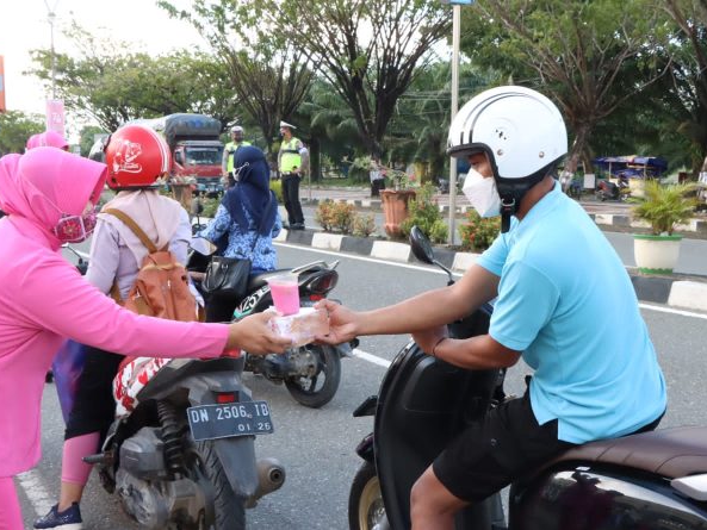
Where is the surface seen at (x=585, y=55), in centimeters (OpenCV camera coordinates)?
(508, -459, 1939)

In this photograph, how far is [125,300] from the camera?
3.50 m

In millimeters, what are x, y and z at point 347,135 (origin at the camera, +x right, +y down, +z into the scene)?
(-297, -6366, 42789)

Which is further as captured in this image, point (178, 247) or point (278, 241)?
point (278, 241)

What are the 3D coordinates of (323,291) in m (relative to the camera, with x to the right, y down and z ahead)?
(-0.18, 0.16, 5.15)

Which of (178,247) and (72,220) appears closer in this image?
(72,220)

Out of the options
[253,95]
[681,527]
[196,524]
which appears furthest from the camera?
[253,95]

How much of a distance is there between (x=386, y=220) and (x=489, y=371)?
10.7 m

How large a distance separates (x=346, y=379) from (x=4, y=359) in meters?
3.82

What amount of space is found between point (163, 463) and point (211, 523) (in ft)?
0.97

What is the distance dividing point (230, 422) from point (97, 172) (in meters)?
1.00

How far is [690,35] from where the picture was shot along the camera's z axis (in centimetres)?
1658

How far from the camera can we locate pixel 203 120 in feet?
103

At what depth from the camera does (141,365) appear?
3242 mm

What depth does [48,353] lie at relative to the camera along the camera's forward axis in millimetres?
2333

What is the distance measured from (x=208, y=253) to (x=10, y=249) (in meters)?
3.23

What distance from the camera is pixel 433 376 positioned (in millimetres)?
2585

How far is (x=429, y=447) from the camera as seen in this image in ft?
8.74

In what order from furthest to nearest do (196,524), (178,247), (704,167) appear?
(704,167), (178,247), (196,524)

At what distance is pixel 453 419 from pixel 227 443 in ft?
2.59

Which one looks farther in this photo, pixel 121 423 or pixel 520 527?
pixel 121 423

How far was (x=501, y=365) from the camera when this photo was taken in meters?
2.28

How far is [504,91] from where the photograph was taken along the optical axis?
2345 mm
